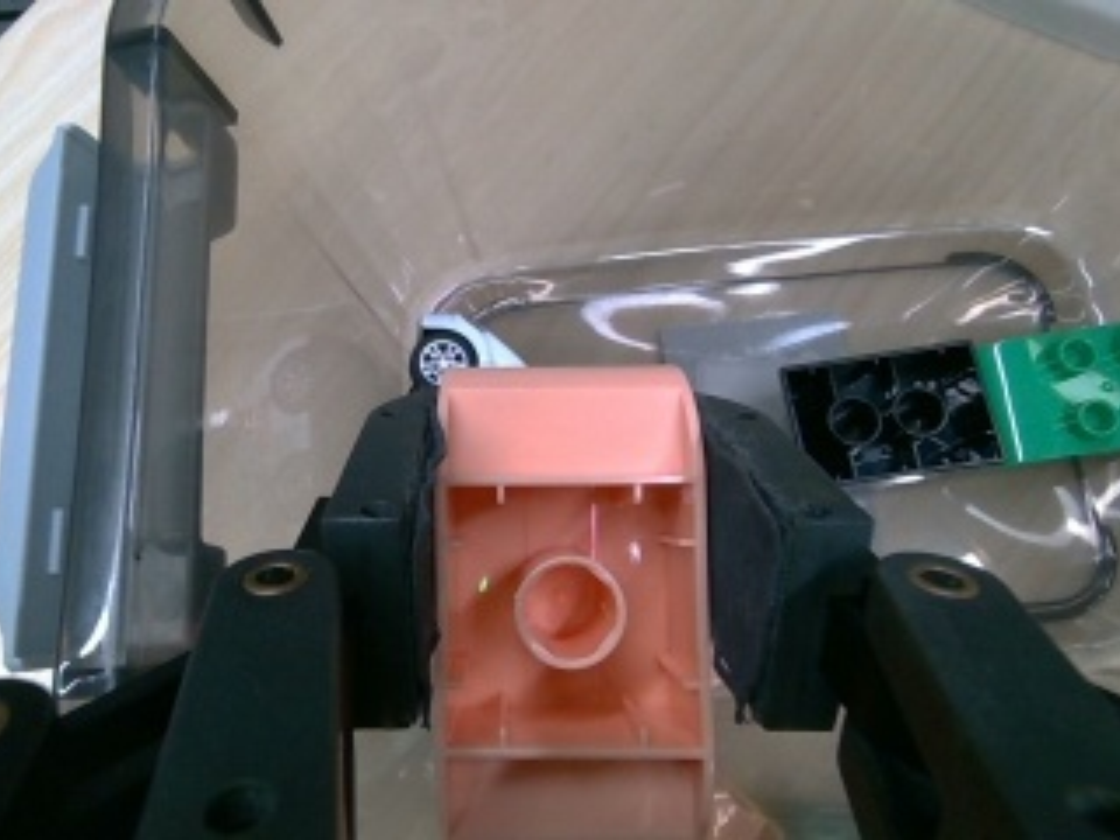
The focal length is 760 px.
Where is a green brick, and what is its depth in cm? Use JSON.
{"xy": [1097, 383], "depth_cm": 18.8}
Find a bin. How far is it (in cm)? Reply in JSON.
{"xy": [131, 351], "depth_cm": 10.5}
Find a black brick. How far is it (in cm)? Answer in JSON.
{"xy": [894, 411], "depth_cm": 18.9}
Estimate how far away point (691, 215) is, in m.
0.237
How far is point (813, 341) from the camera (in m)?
0.221
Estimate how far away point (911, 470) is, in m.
0.187
